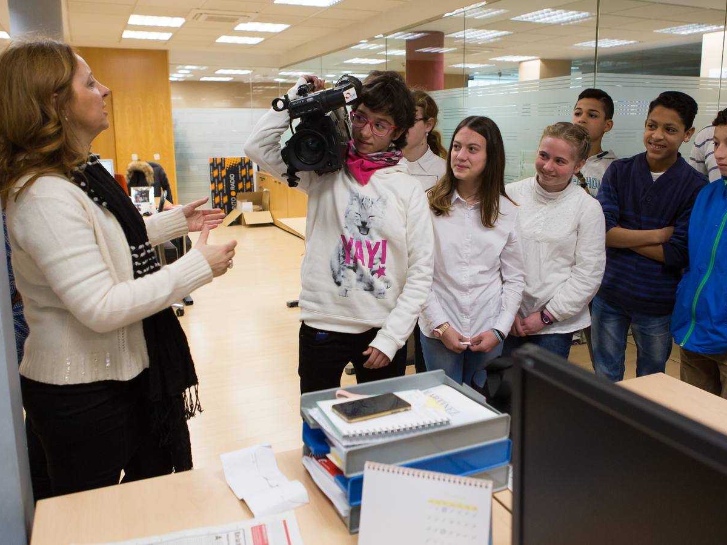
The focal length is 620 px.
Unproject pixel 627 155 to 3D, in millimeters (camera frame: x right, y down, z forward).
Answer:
(1622, -715, 3733)

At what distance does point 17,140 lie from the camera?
4.07ft

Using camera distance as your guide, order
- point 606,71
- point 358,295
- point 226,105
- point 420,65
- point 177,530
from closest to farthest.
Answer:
1. point 177,530
2. point 358,295
3. point 606,71
4. point 420,65
5. point 226,105

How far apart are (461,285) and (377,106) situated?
2.20 ft

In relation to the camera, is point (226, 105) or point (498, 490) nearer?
point (498, 490)

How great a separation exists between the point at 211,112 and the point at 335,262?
1022cm

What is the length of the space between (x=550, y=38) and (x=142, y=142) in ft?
27.0

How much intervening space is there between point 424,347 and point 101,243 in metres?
1.19

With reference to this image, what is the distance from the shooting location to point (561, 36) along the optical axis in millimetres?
3981

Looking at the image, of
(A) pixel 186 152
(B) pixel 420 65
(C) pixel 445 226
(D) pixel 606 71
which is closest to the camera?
(C) pixel 445 226

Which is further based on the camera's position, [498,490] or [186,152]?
[186,152]

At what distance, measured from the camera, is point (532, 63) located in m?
4.13

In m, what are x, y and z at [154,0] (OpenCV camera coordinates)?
(-2.29, -2.99, 6.85)

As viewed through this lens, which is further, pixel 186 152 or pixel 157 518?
pixel 186 152

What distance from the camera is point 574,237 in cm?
217

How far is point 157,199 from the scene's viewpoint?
718cm

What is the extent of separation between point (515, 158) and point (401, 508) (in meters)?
3.62

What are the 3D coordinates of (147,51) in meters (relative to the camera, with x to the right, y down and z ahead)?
(-3.59, -3.67, 10.36)

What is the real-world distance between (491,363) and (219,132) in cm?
1053

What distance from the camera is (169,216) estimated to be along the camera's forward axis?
1.75 meters

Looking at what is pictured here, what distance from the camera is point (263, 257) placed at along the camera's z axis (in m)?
7.40

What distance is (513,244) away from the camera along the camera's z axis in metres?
2.07

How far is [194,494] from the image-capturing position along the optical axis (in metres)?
1.20
